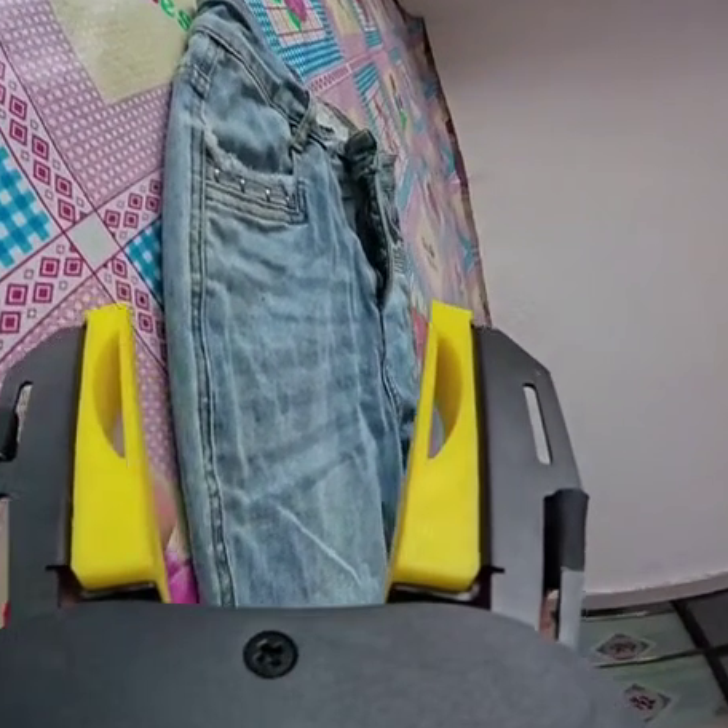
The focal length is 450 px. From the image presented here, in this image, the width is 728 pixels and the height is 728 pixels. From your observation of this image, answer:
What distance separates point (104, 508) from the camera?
0.216 feet

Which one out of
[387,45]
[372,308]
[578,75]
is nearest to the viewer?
[372,308]

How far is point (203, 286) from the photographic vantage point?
198 millimetres

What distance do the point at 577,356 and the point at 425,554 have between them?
1569 mm

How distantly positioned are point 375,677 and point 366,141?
0.432 meters

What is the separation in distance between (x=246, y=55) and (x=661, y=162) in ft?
5.293

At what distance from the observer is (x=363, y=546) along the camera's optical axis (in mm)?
332

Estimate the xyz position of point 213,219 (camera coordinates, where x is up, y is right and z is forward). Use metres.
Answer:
(0.072, -0.075, 0.207)

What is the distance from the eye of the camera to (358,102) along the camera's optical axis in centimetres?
56.0

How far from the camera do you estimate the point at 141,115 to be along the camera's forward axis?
18.0cm

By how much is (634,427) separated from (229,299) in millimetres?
1567

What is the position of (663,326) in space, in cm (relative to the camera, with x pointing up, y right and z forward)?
(9.8, 102.0, 135.5)

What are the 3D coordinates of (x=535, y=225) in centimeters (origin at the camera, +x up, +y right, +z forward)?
(46.6, 61.6, 148.7)

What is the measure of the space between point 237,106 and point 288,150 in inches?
2.61

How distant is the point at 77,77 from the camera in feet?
0.462

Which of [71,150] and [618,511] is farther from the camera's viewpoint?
[618,511]

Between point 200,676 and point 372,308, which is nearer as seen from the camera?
point 200,676

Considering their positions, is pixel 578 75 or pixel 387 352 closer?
pixel 387 352

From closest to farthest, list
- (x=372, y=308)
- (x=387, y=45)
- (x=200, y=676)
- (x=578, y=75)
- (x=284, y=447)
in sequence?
1. (x=200, y=676)
2. (x=284, y=447)
3. (x=372, y=308)
4. (x=387, y=45)
5. (x=578, y=75)

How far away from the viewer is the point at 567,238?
1.448 meters

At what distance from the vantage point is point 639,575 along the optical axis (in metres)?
1.390

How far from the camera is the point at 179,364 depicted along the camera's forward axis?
18.6 cm

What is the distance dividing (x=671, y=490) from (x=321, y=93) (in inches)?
64.54
